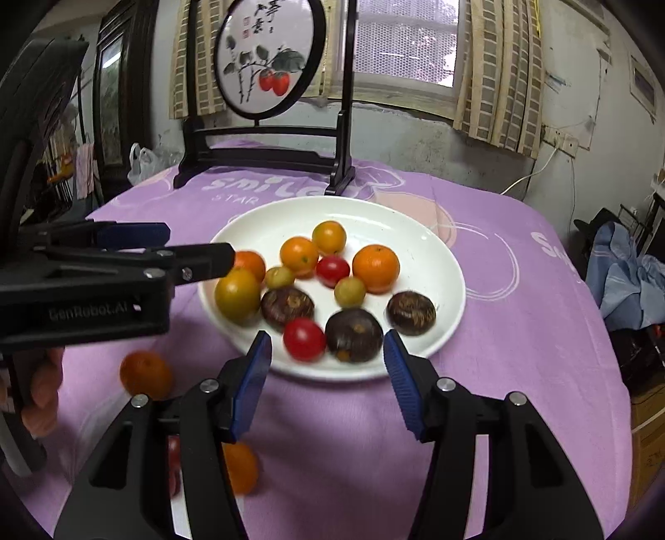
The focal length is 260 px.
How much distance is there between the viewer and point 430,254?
0.268 metres

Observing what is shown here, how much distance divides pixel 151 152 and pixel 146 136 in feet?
1.577

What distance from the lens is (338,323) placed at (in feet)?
0.594

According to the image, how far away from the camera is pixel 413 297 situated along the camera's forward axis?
0.206 metres

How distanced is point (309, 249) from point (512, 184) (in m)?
1.023

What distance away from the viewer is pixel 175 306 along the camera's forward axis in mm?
215

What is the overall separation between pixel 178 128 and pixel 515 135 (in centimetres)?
160.3

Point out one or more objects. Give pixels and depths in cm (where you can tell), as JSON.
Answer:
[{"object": "white plate", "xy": [449, 291], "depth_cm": 22.3}, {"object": "painted round screen", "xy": [270, 58], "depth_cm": 30.5}, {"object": "red tomato", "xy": [304, 339], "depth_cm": 16.4}, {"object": "dark round fruit", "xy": [353, 335], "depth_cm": 17.3}, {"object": "worktop", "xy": [499, 395]}]

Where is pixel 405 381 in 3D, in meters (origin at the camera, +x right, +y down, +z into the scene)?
(0.029, 0.041, 0.086)

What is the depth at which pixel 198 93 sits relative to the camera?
83.5 centimetres

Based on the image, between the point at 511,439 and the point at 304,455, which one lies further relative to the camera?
the point at 304,455

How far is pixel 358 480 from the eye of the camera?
0.392 feet

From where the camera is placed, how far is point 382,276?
0.223 metres

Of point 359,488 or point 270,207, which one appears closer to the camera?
point 359,488

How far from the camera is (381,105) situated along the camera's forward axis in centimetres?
82.3

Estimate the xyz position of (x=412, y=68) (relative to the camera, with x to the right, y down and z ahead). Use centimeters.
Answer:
(32.7, -80.6, 73.5)

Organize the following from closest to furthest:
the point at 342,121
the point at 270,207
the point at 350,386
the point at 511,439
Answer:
1. the point at 511,439
2. the point at 350,386
3. the point at 270,207
4. the point at 342,121

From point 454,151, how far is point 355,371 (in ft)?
3.263
